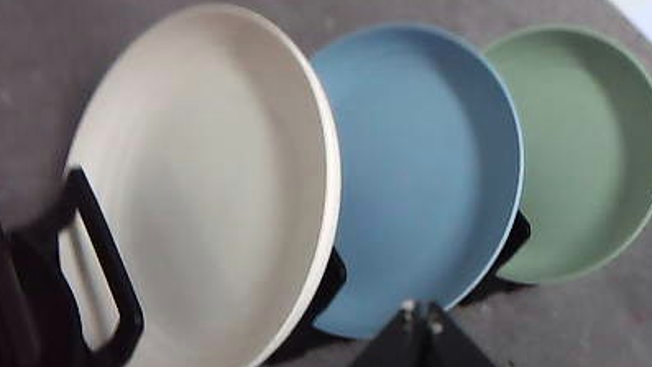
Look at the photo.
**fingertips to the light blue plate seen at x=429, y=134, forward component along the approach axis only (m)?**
0.334 m more.

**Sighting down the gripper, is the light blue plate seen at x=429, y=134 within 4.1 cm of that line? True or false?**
False.

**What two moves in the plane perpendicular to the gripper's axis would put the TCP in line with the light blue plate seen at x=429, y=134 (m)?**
Move the gripper 0.005 m right and 0.067 m down.

